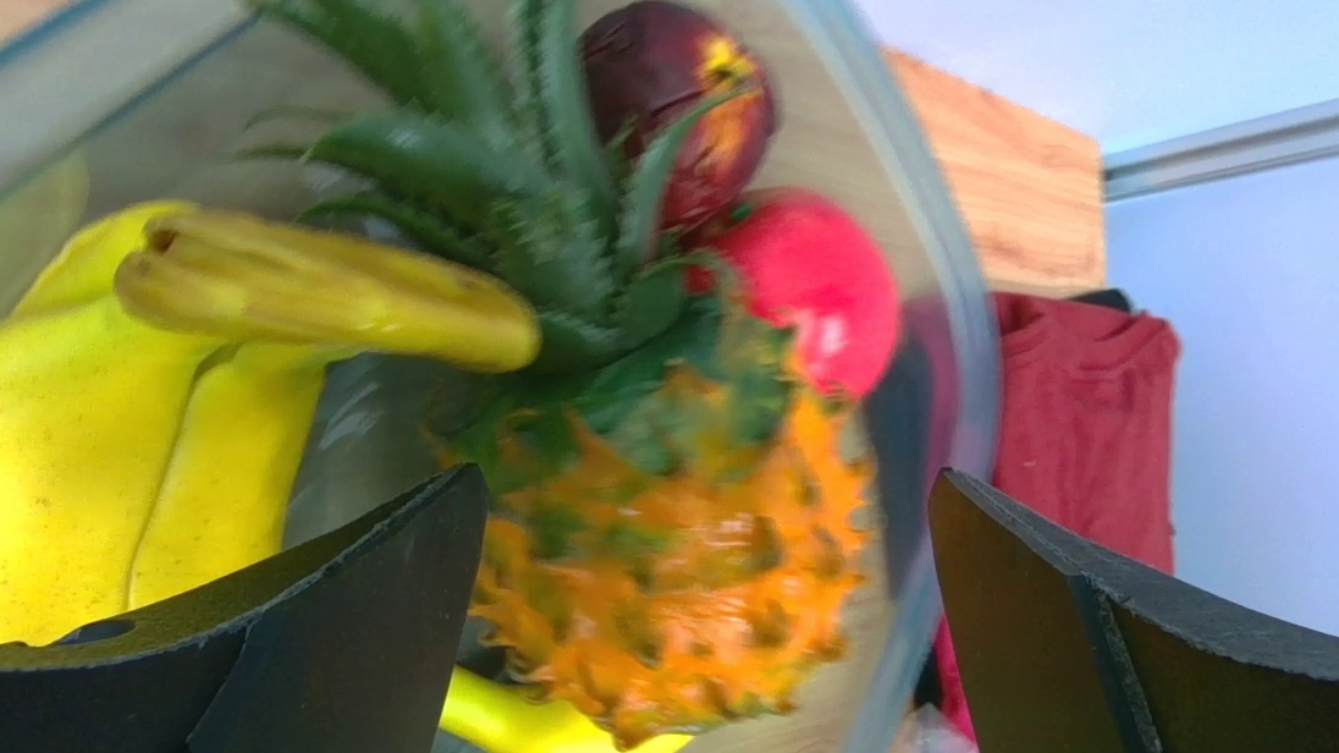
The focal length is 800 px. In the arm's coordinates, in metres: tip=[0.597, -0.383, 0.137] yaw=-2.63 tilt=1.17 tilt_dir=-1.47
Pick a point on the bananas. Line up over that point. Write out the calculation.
Bananas: pixel (65, 437)
Where the gripper would land: (451, 488)
Error right in the image ≈ -0.092 m
Error up in the image ≈ 0.008 m
Image right, in the arm's axes = (cos(yaw), sin(yaw)) = (cos(-2.63), sin(-2.63)) = (-0.872, -0.490)
Image up, in the arm's axes = (-sin(yaw), cos(yaw)) = (0.490, -0.872)
Move = error right × image right + error up × image up = -0.092 × (-0.872, -0.490) + 0.008 × (0.490, -0.872) = (0.084, 0.038) m
Target = tip + move = (0.597, -0.383) + (0.084, 0.038) = (0.681, -0.345) m
Length of the move = √(0.084² + 0.038²) = 0.092 m
Lined up before the move (within 0.02 m)? 0.092 ≥ 0.02, so no
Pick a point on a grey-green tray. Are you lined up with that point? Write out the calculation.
Grey-green tray: pixel (951, 309)
Where the gripper would land: (451, 488)
Error right in the image ≈ 0.233 m
Error up in the image ≈ 0.087 m
Image right, in the arm's axes = (cos(yaw), sin(yaw)) = (cos(-2.63), sin(-2.63)) = (-0.872, -0.490)
Image up, in the arm's axes = (-sin(yaw), cos(yaw)) = (0.490, -0.872)
Move = error right × image right + error up × image up = 0.233 × (-0.872, -0.490) + 0.087 × (0.490, -0.872) = (-0.161, -0.190) m
Target = tip + move = (0.597, -0.383) + (-0.161, -0.190) = (0.436, -0.573) m
Length of the move = √((-0.161)² + (-0.190)²) = 0.249 m
Lined up (within 0.02 m)? 0.249 ≥ 0.02, so no
